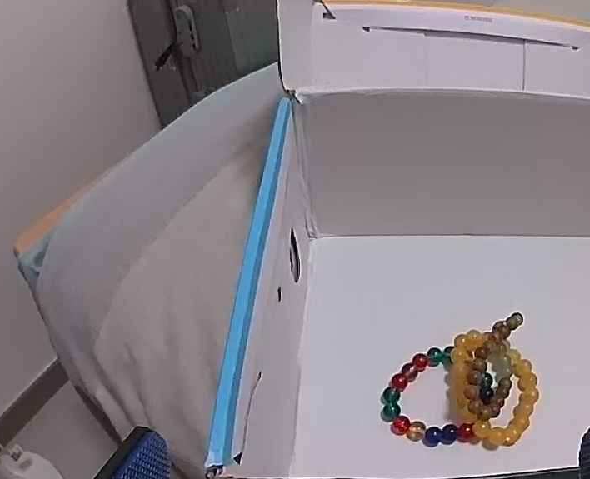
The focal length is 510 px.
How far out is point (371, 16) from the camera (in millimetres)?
511

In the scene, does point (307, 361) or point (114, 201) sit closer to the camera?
point (307, 361)

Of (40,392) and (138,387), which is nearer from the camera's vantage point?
(138,387)

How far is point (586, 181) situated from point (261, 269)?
0.846 ft

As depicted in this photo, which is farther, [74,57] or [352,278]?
[74,57]

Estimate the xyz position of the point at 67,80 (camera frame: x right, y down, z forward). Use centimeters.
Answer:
(-40.6, -28.4, 81.4)

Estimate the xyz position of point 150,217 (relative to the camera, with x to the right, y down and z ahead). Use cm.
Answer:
(-13.1, -2.2, 45.1)

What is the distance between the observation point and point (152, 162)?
21.06 inches

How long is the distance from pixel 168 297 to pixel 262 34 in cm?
51.5

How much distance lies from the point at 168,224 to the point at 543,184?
0.993 feet

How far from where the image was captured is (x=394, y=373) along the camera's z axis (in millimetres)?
298

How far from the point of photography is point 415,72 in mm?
519

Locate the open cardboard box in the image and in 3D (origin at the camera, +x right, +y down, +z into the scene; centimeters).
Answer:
[511,180], at (15.1, -4.4, 33.8)

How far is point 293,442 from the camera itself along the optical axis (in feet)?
0.900

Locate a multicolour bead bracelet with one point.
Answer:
(419, 405)

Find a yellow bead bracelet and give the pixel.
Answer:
[515, 405]

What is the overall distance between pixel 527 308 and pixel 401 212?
11.4cm

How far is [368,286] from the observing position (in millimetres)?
351

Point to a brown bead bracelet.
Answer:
(490,367)

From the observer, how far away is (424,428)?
0.865ft

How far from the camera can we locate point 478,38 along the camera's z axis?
502 mm

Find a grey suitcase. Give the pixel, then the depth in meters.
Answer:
(227, 22), 0.692 meters
